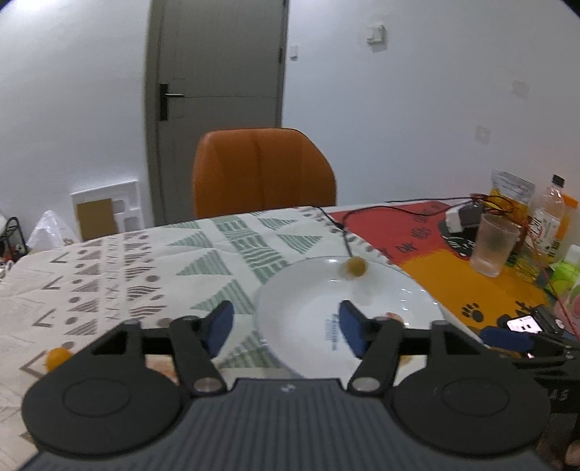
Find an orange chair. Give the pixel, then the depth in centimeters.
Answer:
(261, 170), 80.6 centimeters

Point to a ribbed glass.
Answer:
[495, 245]

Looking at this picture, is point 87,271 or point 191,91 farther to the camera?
point 191,91

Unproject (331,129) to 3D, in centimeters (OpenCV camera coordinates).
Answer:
(22.0, -55.7, 124.6)

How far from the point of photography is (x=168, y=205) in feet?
5.120

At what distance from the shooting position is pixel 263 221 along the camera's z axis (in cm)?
51.6

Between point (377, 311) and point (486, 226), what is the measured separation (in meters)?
0.272

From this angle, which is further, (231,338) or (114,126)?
(114,126)

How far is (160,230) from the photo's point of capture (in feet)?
1.503

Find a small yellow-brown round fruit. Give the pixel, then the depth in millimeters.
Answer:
(356,266), 331 millimeters

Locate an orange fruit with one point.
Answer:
(58, 357)

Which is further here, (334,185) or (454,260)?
(334,185)

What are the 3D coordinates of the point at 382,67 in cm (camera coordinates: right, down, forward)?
(37.7, -69.4, 85.7)

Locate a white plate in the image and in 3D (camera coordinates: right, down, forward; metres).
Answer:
(308, 297), at (0.025, 0.065, 0.312)

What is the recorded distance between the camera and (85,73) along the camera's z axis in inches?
37.41

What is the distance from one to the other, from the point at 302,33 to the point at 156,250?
1531 mm

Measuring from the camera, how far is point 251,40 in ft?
4.318

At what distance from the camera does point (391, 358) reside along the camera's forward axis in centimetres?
7.0

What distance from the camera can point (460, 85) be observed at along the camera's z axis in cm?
60.4

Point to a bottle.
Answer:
[549, 217]

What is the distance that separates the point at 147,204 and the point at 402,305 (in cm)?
158.6

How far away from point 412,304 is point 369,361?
0.256 meters

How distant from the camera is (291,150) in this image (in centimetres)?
82.5
